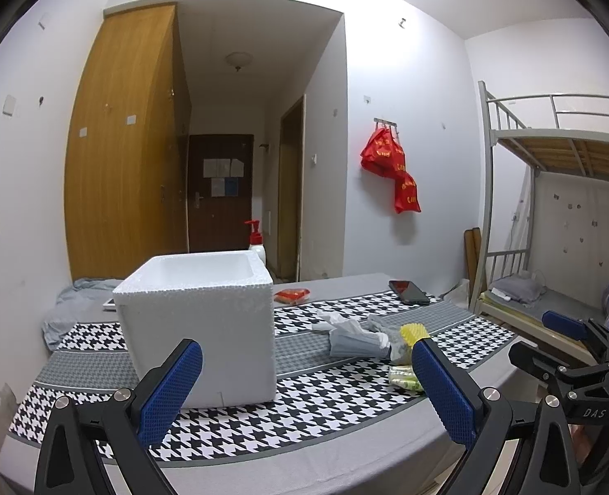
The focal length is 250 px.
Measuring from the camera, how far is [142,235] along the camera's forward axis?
1.310 metres

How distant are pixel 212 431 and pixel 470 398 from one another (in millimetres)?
273

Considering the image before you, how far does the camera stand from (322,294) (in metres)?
0.657

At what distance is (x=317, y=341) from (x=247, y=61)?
2.902m

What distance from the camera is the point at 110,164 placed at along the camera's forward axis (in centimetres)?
112.9

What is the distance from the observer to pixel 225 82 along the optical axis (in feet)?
8.858

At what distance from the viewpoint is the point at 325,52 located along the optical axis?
1.678 metres

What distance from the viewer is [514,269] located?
1.605 m

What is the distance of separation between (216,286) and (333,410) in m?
0.204

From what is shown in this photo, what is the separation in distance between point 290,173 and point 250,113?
5.540ft

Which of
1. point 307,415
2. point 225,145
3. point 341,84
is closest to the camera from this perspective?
point 307,415

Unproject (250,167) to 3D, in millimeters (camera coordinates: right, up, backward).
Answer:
(-852, 1283, -3870)

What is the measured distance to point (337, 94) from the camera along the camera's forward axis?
5.228 feet

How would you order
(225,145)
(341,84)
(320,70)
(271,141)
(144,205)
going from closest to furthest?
(144,205)
(341,84)
(320,70)
(271,141)
(225,145)

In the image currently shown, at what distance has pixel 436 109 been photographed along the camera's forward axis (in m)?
1.733

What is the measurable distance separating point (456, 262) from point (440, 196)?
26.88 inches

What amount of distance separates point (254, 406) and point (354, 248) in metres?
1.475

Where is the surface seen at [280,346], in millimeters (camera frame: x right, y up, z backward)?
(-41, -170, -412)

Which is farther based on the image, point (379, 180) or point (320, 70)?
point (320, 70)

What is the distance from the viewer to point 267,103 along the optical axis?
3605 mm

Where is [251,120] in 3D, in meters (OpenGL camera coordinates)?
(-0.851, 2.085, -3.702)

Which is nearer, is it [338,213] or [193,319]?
[193,319]

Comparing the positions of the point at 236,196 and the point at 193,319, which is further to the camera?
the point at 236,196
